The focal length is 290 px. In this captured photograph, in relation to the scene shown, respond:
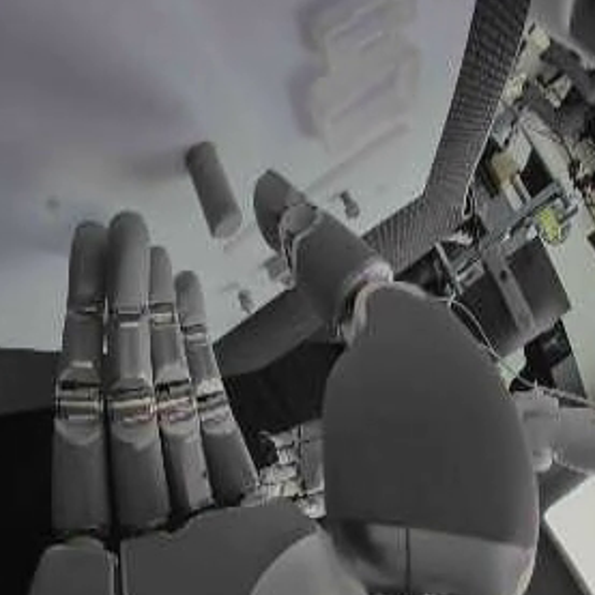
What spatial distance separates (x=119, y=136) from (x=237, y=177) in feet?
0.262

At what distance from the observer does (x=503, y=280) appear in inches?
46.32

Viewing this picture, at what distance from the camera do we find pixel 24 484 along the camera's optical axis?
8.17 inches

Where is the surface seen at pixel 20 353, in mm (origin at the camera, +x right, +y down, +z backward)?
(-228, 31, -167)

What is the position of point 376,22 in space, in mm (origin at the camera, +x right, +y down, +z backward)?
(45, -118, -128)

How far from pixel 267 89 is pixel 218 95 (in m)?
0.027

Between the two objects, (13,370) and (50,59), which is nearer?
(50,59)

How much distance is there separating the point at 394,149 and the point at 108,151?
22.0 centimetres

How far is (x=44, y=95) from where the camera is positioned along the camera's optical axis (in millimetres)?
70

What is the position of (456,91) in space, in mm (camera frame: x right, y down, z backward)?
(147, -152, -223)

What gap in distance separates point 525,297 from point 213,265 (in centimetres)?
149.6

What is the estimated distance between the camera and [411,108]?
20.2cm

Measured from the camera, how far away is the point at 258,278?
1.020ft

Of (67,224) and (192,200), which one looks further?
(192,200)

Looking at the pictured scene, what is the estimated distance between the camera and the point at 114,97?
91mm

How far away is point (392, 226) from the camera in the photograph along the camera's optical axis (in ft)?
1.411

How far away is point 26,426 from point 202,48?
1.273 feet

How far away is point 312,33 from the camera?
122 mm

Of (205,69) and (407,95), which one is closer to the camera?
(205,69)

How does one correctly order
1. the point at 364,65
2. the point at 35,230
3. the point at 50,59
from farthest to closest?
the point at 364,65 > the point at 35,230 > the point at 50,59

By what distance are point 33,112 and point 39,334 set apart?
0.159 m

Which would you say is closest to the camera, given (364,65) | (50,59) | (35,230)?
(50,59)

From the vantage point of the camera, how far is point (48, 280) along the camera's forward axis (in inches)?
5.28
